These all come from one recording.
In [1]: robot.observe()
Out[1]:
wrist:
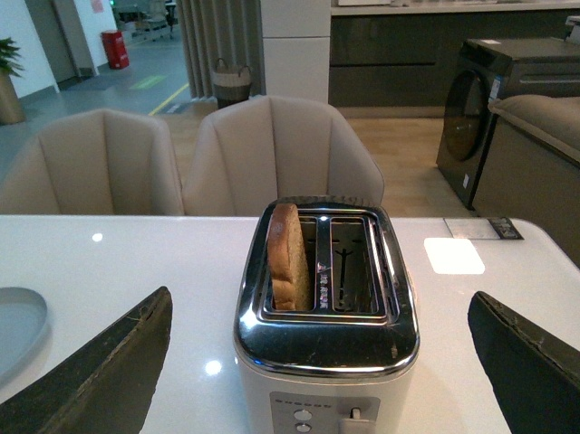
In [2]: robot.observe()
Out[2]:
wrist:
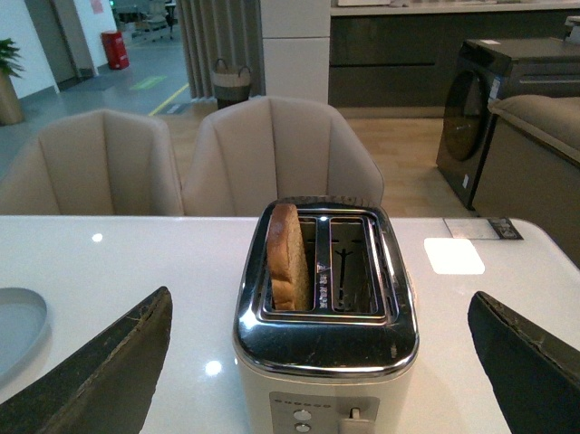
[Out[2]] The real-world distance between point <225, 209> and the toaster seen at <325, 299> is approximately 0.622m.
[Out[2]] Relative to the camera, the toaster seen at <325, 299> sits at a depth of 0.314m.
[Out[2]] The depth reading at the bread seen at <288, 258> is 0.312m.
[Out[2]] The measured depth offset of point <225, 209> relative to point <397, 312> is 0.599m.
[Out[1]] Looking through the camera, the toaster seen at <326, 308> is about 0.302m away.
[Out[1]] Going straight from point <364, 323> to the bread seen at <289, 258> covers 0.082m.
